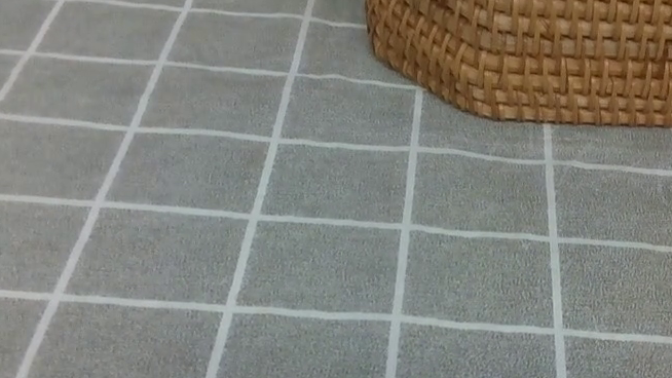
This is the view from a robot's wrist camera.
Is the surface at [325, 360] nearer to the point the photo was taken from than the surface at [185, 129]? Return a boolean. true
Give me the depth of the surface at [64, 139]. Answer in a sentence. The photo places the surface at [64, 139] at a depth of 12.8 inches.
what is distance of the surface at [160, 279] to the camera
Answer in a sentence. The distance from the camera to the surface at [160, 279] is 10.9 inches.
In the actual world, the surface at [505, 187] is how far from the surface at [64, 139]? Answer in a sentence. The surface at [505, 187] and the surface at [64, 139] sit about 5.8 inches from each other.
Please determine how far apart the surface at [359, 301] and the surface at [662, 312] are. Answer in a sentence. A straight line from the surface at [359, 301] to the surface at [662, 312] would be 3.6 inches long.
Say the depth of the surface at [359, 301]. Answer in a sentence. The estimated depth of the surface at [359, 301] from the camera is 10.7 inches.
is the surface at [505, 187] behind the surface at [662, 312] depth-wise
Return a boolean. true
